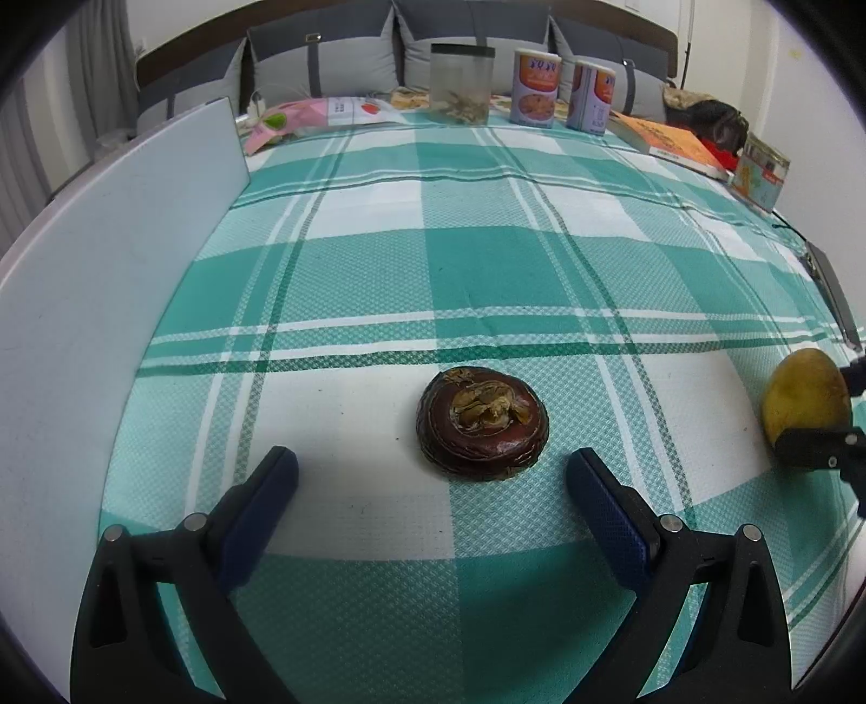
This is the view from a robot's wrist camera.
> If I'm looking into the lens and want the orange book at (x=674, y=142) moved next to the dark brown flat fruit at (x=483, y=431), do I move it to my right or left?
[A] left [B] right
B
> If you read the photo like a line of Hebrew text, does the orange book at (x=674, y=142) come after or before the middle?
[A] before [B] after
A
> Suppose the camera faces due south. Is the pink packet at (x=303, y=117) on the east or west side of the dark brown flat fruit at (x=483, y=431)?
[A] west [B] east
B
> If a loop walks image rows from top to bottom, which of the pink packet at (x=303, y=117) or the dark brown flat fruit at (x=483, y=431) does it hit last?
[A] the dark brown flat fruit [B] the pink packet
A
> From the middle of the image, which direction, left or right, should a sideways sweep go so that it meets the pink packet at (x=303, y=117) on its way to the border?
[A] left [B] right
A
